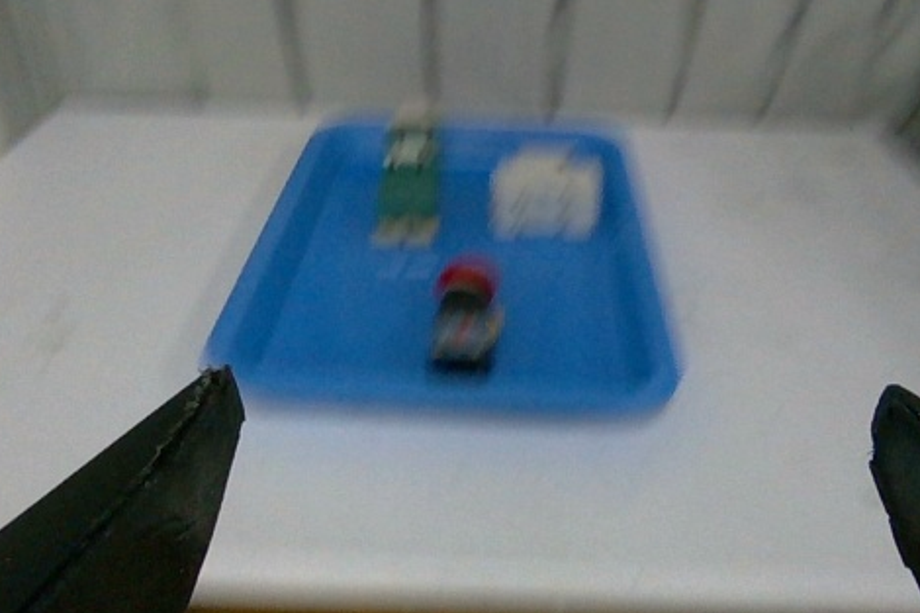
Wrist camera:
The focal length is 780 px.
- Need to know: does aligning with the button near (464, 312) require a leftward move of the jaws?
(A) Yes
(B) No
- A
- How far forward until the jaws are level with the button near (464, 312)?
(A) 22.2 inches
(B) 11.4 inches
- B
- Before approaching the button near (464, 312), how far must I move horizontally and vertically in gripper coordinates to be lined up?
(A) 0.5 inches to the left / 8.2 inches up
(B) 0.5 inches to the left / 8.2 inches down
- B
